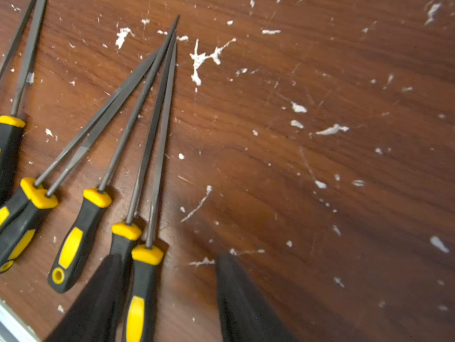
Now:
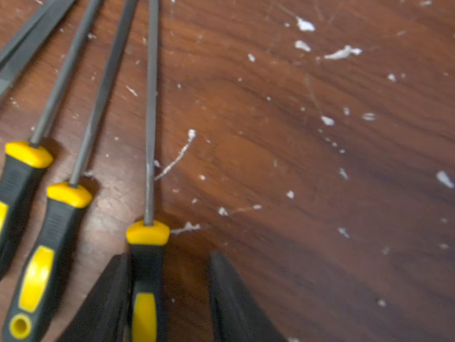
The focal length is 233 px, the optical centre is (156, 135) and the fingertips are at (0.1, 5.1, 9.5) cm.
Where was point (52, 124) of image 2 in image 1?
[112, 176]
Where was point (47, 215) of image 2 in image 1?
[112, 245]
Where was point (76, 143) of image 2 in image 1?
[127, 190]
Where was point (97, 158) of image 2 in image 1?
[142, 203]
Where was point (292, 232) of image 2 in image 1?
[291, 276]
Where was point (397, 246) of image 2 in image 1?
[393, 301]
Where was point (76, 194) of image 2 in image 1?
[131, 230]
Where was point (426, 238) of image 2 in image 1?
[422, 297]
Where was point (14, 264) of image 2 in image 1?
[83, 274]
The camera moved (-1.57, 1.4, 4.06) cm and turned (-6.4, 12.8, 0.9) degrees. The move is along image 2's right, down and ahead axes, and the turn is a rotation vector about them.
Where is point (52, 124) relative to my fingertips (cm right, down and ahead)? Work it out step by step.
Match in image 1: (112, 176)
Lens distortion: small, but non-square pixels can throw off triangulation
Estimated depth ≈ 10.7 cm
Right of the camera = (x - centre x) × depth / focal length = (52 - 156) × 10.7 / 233 = -4.8 cm
Down from the camera = (y - centre y) × depth / focal length = (124 - 135) × 10.7 / 233 = -0.5 cm
From the fingertips = (right, down, depth) - fingertips = (-4.8, -0.5, 10.7) - (0.1, 5.1, 9.5) = (-4.9, -5.6, 1.2) cm
Would the fingertips close on that exact spot? no
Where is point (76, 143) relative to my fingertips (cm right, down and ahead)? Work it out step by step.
Match in image 1: (127, 190)
Lens distortion: small, but non-square pixels can throw off triangulation
Estimated depth ≈ 10.6 cm
Right of the camera = (x - centre x) × depth / focal length = (76 - 156) × 10.6 / 233 = -3.6 cm
Down from the camera = (y - centre y) × depth / focal length = (143 - 135) × 10.6 / 233 = 0.4 cm
From the fingertips = (right, down, depth) - fingertips = (-3.6, 0.4, 10.6) - (0.1, 5.1, 9.5) = (-3.7, -4.7, 1.1) cm
Would the fingertips close on that exact spot? no
